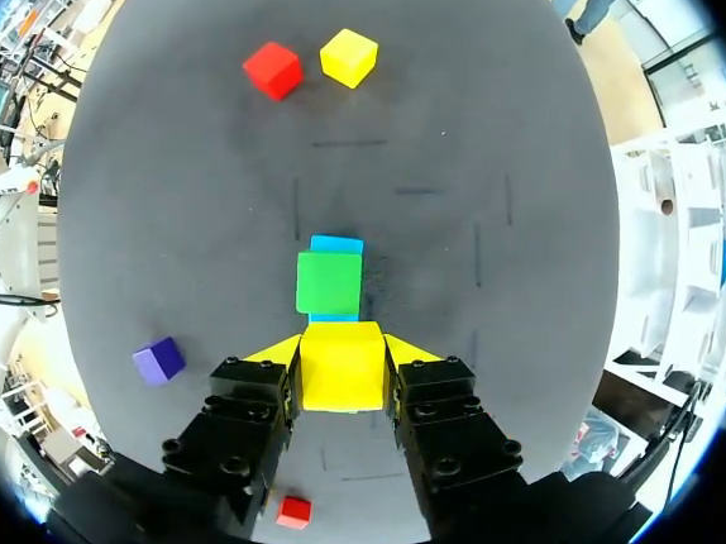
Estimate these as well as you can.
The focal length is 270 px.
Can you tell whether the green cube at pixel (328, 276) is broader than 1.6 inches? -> No
